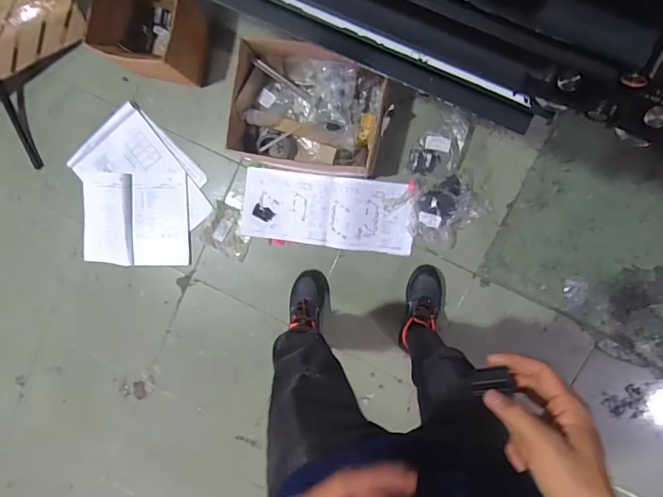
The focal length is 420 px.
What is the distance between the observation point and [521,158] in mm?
1132

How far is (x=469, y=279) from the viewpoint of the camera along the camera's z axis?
1221 millimetres

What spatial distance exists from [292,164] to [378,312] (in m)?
0.510

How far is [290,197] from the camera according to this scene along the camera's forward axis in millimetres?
1197

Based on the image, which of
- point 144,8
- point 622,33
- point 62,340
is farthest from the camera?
point 62,340

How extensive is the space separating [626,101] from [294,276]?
1.042 metres

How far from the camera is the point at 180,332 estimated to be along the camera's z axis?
1.290m

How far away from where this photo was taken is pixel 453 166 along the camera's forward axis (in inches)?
44.60

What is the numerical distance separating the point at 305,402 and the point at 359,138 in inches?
30.08

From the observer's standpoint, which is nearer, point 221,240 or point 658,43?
point 658,43

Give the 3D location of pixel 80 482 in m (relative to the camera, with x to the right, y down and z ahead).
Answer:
(-0.840, 0.784, 1.365)

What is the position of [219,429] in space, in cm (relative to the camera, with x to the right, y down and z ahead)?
(-36.5, 58.7, 133.5)

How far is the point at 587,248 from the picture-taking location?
1172mm

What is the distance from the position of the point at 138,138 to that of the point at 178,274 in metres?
0.414

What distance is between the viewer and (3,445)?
1346 millimetres

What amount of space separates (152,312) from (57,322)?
0.300 metres

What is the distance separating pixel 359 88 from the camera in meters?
1.084

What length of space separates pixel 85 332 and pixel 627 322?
1609 millimetres

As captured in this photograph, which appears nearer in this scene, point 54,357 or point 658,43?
point 658,43

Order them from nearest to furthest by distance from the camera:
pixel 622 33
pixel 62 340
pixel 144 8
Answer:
pixel 622 33 < pixel 144 8 < pixel 62 340

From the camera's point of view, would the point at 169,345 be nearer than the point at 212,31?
No

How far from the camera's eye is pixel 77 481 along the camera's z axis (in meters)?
1.368

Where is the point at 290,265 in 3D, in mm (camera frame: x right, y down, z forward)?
(-125, 51, 1242)
